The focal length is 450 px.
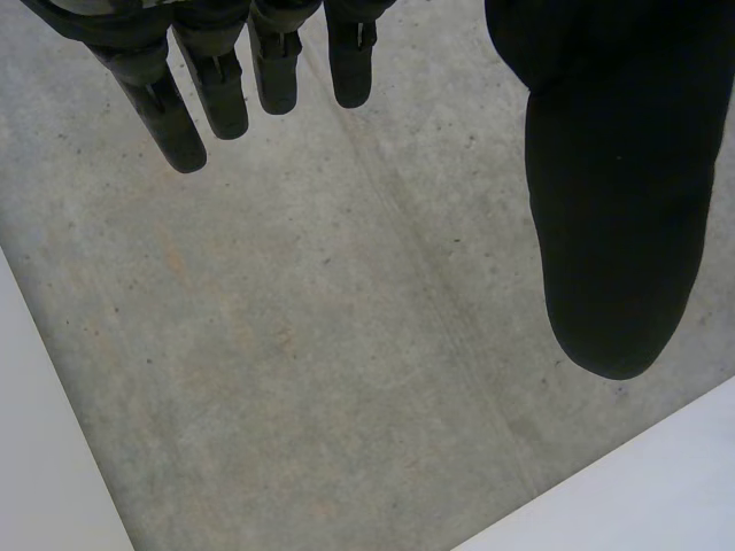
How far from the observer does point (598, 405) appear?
746 mm

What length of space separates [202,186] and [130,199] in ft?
0.367

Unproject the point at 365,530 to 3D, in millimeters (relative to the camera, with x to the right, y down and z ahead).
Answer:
(-4, 384, 682)

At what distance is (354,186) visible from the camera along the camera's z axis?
2.446 feet

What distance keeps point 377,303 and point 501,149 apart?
1.139 feet

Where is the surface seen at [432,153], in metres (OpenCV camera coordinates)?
(0.109, -0.215, 0.768)

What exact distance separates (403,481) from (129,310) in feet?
1.632

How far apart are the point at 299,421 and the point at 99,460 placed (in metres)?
0.294

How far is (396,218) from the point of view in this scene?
2.452 ft

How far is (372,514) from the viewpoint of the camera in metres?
0.687

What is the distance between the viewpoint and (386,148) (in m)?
0.760

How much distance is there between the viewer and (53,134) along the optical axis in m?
0.698

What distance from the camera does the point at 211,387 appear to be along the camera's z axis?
0.684 meters

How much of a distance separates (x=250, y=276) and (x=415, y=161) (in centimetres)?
33.2

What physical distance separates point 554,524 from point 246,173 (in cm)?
70.4

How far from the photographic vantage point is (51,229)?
0.684 m

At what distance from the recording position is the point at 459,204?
0.762 metres

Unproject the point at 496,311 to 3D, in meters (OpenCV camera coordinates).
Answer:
(0.212, 0.054, 0.747)
